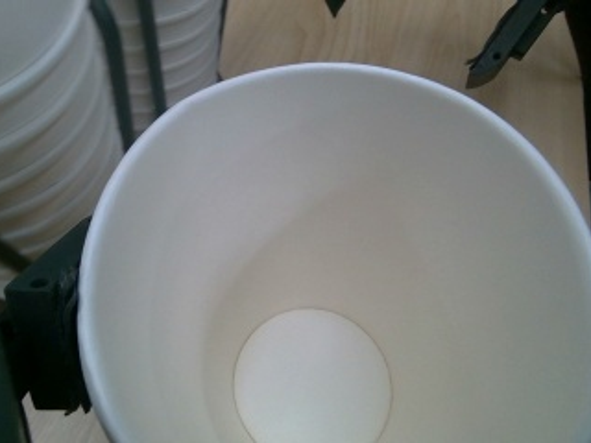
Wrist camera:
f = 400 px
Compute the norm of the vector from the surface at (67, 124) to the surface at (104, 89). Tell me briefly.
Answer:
About 3.2 centimetres apart.
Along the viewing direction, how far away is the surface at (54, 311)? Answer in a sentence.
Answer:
That's 6.0 centimetres.
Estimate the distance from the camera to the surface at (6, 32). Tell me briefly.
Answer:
8.0 centimetres or so.
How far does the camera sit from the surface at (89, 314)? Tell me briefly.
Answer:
Depth: 6.1 centimetres.
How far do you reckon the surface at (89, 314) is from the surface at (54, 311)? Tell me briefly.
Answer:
Somewhere around 0.5 centimetres.
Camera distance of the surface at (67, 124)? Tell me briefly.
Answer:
Maybe 10.8 centimetres.
